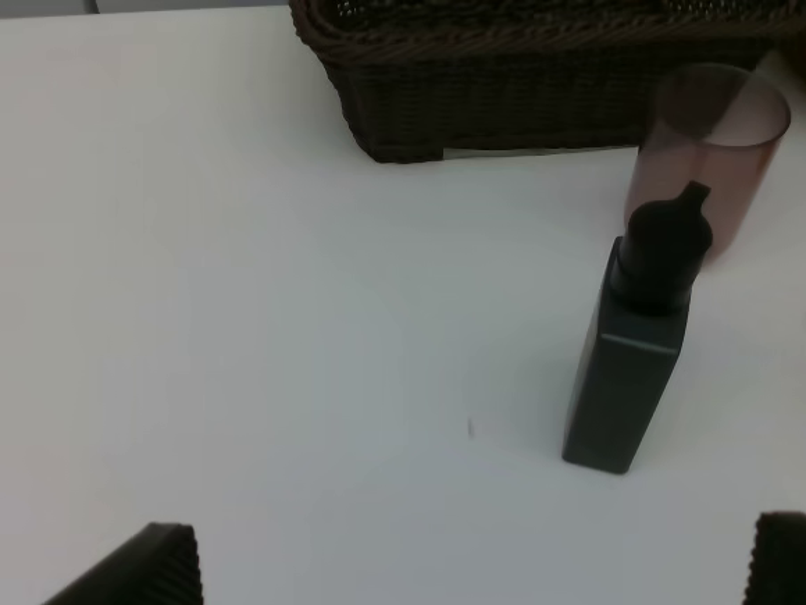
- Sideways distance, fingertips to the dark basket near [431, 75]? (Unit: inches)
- left: 0.5 in
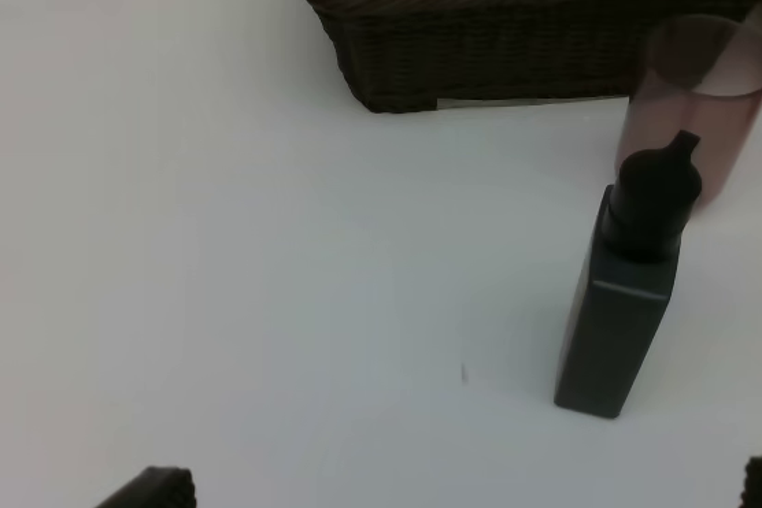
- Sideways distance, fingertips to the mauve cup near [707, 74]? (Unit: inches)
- right: 5.7 in
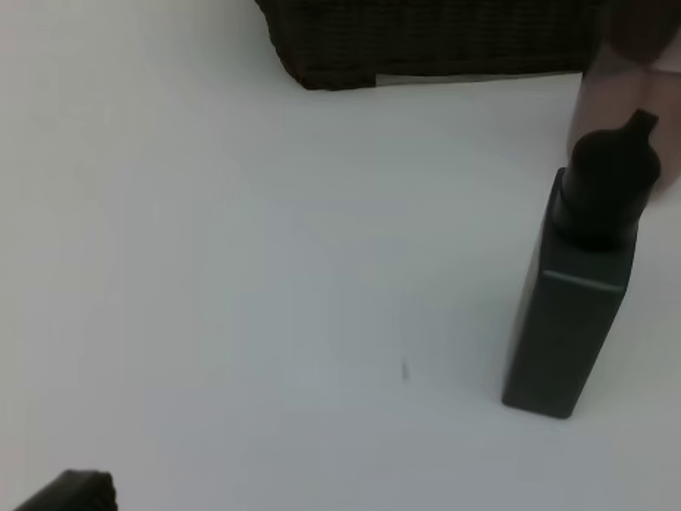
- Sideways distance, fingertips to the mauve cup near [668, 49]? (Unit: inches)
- right: 5.7 in
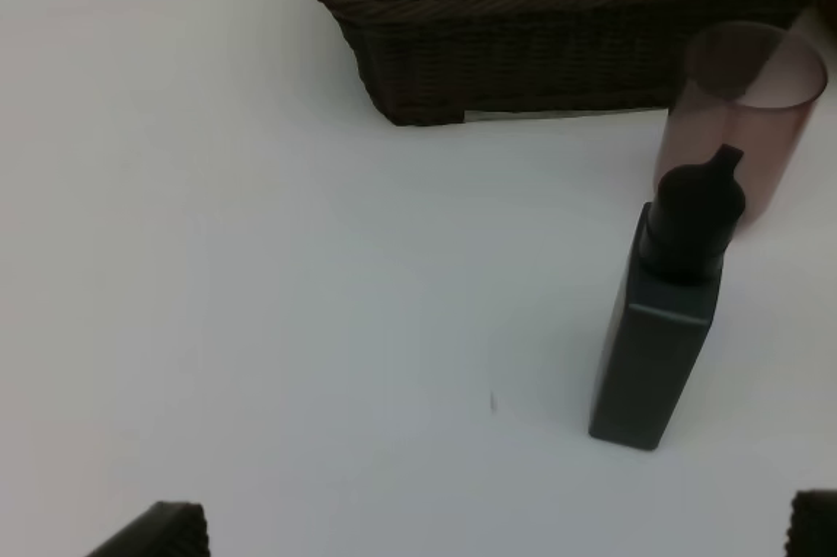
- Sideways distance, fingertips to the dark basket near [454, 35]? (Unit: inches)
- left: 0.4 in
